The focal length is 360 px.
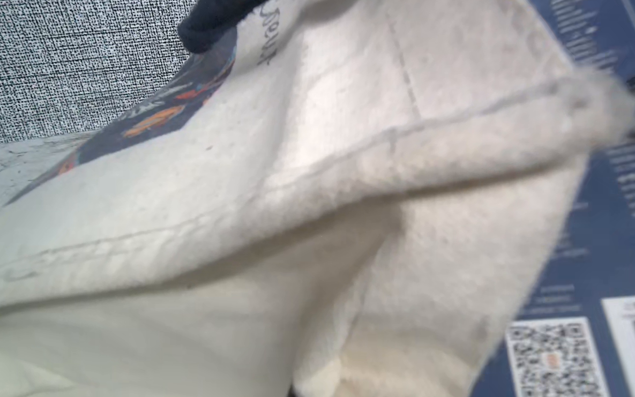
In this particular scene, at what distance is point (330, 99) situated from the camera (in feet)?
0.269

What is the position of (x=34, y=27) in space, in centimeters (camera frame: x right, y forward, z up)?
(-36.6, 44.7, 20.8)

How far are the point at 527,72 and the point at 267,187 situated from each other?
0.051m

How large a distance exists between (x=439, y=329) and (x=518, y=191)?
27mm

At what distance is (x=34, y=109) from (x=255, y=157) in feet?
1.837

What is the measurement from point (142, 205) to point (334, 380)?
0.071m

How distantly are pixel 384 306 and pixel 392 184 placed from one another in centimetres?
2.2

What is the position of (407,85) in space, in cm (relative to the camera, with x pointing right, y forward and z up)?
(1.8, 7.0, 2.1)

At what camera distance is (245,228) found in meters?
0.078

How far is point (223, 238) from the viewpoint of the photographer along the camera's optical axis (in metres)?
0.082

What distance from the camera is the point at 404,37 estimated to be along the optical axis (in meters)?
0.076

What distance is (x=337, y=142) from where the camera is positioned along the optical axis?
0.236ft

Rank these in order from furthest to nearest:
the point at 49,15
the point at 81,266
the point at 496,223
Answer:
the point at 49,15, the point at 81,266, the point at 496,223

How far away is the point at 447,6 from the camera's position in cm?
6.9

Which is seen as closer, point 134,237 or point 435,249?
point 435,249

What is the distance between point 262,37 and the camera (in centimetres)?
13.6

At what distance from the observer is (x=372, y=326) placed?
7.1 centimetres

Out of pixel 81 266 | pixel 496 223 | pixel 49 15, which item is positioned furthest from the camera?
pixel 49 15

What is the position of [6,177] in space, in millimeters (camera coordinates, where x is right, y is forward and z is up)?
(-354, 400, 23)

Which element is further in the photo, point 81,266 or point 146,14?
point 146,14

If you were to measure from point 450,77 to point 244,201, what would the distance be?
49 mm

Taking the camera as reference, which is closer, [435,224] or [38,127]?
[435,224]

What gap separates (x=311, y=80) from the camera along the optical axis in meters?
0.089
